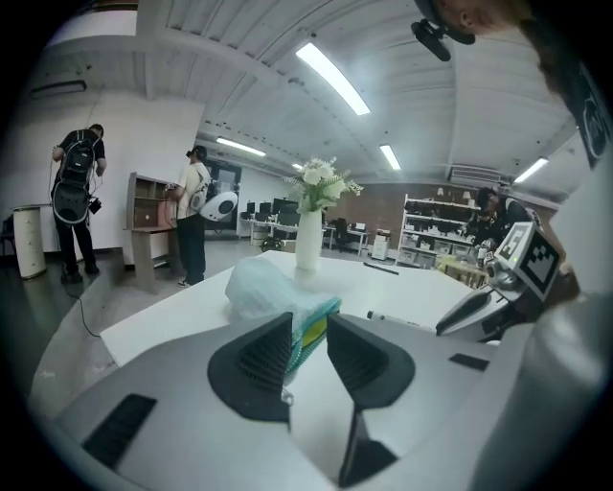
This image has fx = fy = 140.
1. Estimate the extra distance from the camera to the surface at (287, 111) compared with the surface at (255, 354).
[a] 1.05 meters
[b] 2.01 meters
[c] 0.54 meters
b
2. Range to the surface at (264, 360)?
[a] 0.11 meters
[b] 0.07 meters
b
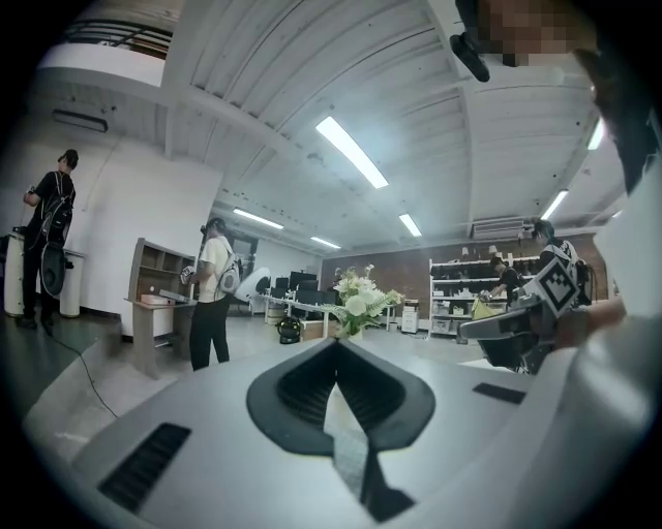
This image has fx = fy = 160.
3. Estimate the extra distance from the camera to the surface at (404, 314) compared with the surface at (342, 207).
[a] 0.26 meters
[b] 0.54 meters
b
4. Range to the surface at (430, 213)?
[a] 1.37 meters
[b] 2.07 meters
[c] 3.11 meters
c
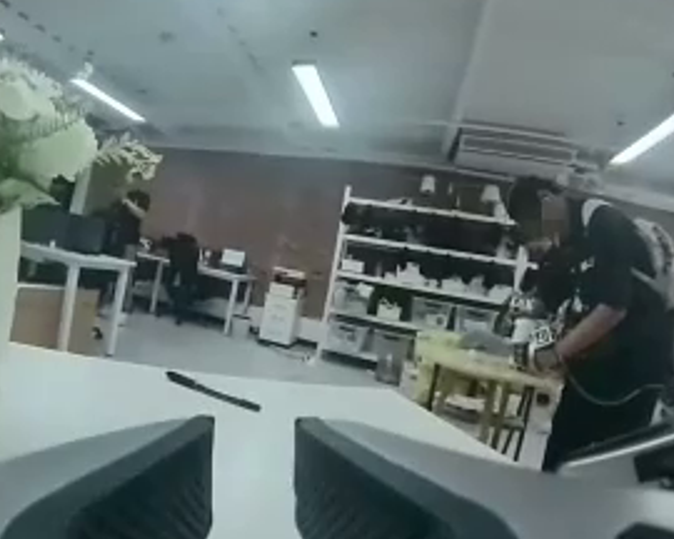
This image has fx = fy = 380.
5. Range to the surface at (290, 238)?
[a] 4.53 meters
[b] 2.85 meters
a
